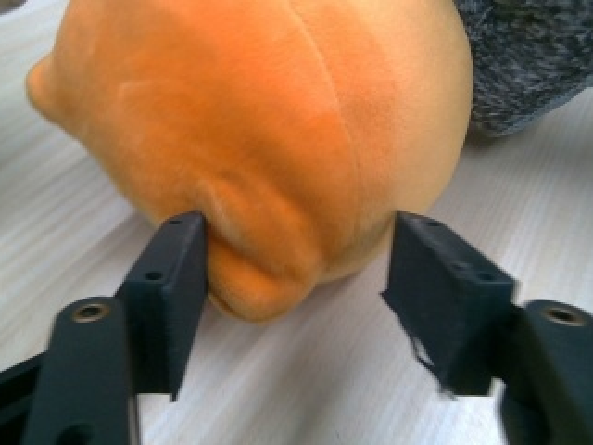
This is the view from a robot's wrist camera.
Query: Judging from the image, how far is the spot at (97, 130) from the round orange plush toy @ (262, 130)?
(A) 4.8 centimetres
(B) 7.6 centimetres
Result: (A) 4.8 centimetres
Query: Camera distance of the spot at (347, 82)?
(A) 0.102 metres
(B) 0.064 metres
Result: (A) 0.102 metres
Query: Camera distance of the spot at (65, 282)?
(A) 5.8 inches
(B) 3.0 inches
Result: (A) 5.8 inches
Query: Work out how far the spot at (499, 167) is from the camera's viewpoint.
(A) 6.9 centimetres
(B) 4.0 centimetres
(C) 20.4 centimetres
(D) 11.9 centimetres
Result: (C) 20.4 centimetres
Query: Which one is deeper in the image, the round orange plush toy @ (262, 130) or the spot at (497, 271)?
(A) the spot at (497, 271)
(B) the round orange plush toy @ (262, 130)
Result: (B) the round orange plush toy @ (262, 130)
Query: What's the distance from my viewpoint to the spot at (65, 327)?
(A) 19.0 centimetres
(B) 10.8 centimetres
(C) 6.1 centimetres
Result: (C) 6.1 centimetres
